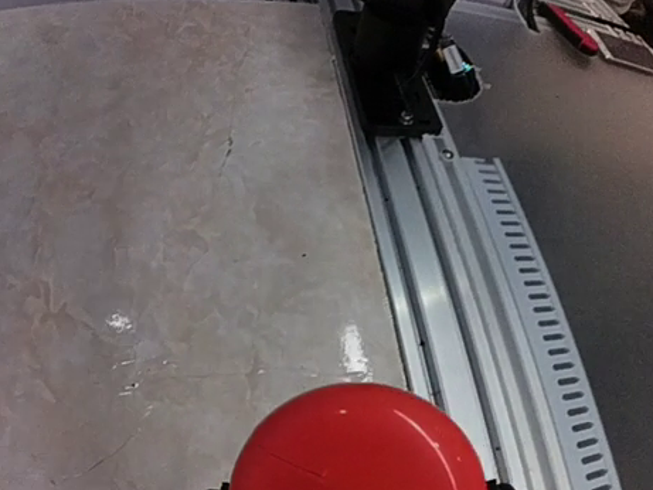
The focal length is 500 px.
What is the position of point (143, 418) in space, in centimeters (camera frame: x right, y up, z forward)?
(-9.8, -9.1, 24.3)

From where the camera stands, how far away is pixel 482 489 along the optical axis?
7.9 cm

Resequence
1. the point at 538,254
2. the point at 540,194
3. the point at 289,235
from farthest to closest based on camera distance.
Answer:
the point at 540,194, the point at 538,254, the point at 289,235

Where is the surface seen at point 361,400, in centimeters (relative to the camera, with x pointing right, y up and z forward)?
(0.6, -2.7, 8.4)

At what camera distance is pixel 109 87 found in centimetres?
39.3

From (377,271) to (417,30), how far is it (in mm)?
221

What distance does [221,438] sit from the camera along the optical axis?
245 mm

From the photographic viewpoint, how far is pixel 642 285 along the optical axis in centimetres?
35.8

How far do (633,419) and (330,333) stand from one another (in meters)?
0.22

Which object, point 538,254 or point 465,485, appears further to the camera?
point 538,254

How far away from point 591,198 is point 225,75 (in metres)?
0.35

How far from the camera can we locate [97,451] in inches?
8.94

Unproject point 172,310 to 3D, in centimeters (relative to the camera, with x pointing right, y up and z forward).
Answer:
(-9.1, -3.8, 28.4)

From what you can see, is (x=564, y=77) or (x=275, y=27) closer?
(x=275, y=27)

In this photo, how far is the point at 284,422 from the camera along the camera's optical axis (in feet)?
0.28

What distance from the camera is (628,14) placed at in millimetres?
1231

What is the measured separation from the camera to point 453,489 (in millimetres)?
76

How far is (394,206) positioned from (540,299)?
4.93 inches

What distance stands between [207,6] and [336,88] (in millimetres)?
194

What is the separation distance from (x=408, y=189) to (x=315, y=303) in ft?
0.41

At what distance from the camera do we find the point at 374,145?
0.40 m

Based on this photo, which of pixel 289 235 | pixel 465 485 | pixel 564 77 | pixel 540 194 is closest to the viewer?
pixel 465 485

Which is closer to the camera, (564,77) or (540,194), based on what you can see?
(540,194)
